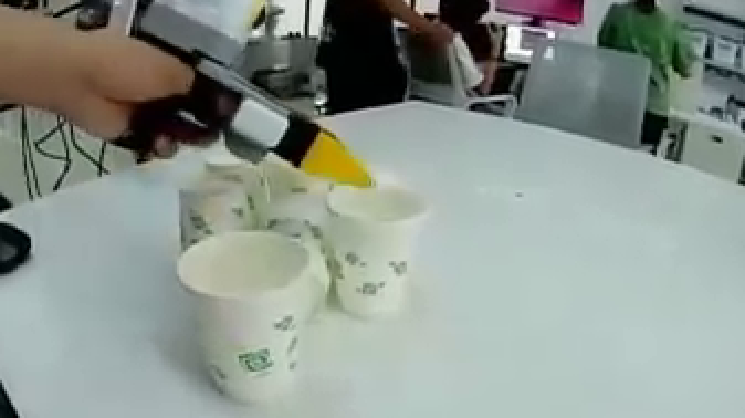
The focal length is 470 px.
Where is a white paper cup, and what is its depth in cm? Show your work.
Pixel: (383, 251)
Endpoints: (332, 252), (412, 252)
Size in pixels = 412 − 332 = 80 px
Physical size ≈ 6.4 cm
Distance = focal length × physical size / size in pixels = 470 × 6.4 / 80 = 37.6 cm
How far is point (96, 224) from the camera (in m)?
0.508
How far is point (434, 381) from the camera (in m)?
0.310
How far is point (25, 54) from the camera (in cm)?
21.0
